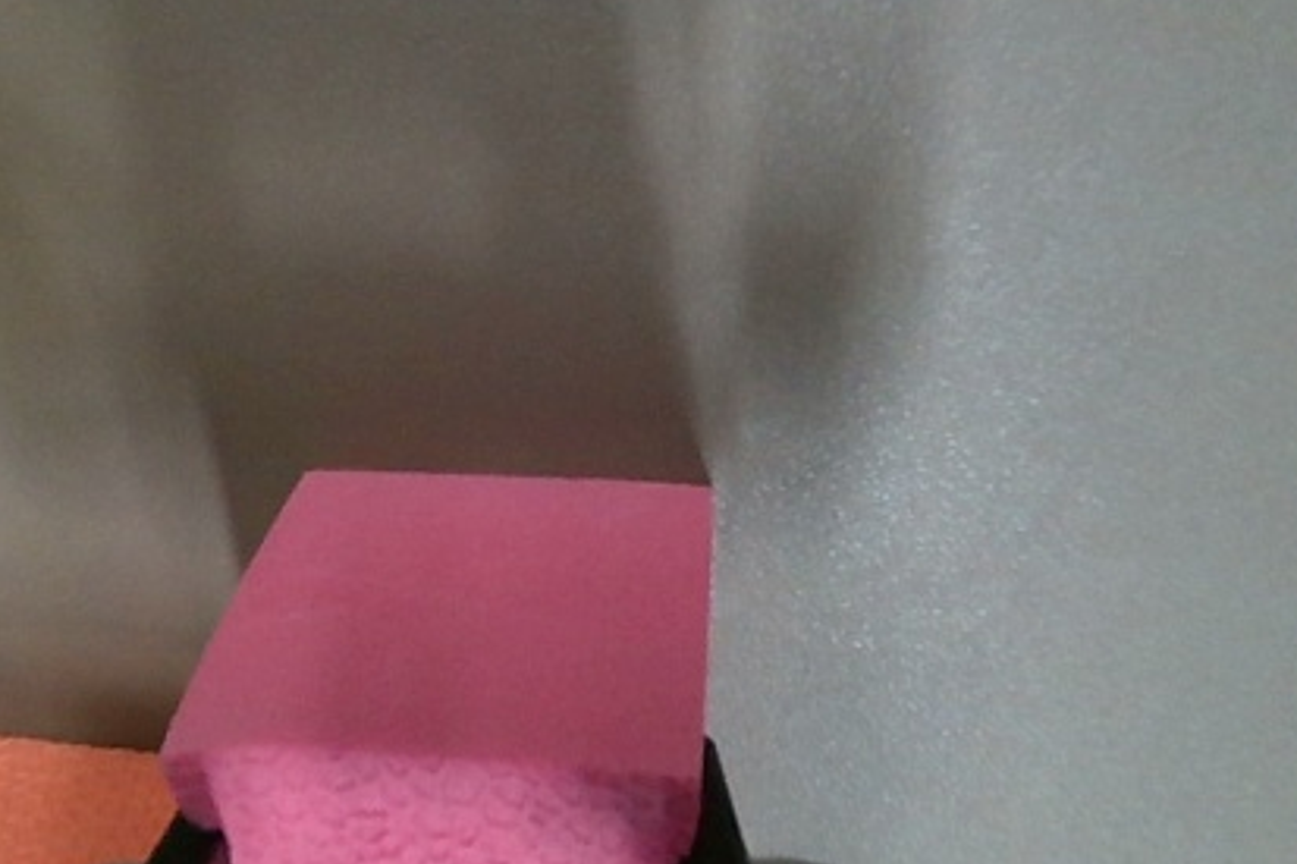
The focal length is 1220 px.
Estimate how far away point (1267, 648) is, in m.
0.175
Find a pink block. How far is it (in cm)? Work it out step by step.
Location: (438, 721)
Opposite edges: (170, 778), (694, 799)
Span in the image = sqrt((694 - 170)^2 + (799 - 778)^2) = 524 px
Actual span ≈ 5.3 cm
Distance = focal length * actual span / span in the image = 1220 * 5.3 / 524 = 12.3 cm
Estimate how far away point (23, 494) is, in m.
0.187
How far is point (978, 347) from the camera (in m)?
0.162
